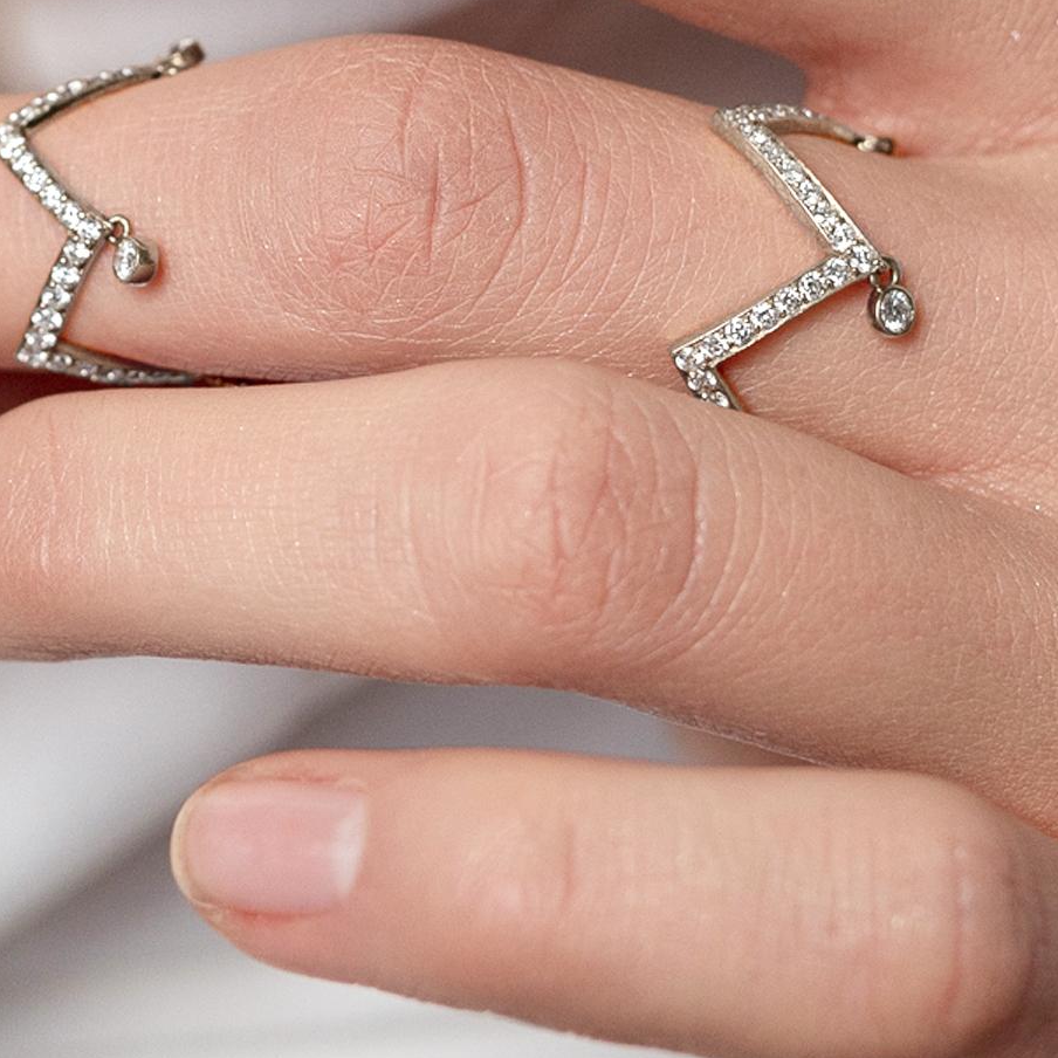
How far does the zigzag diamond ring at pixel <86, 231> lie from the point of view of this shot?
Answer: Around 155 mm
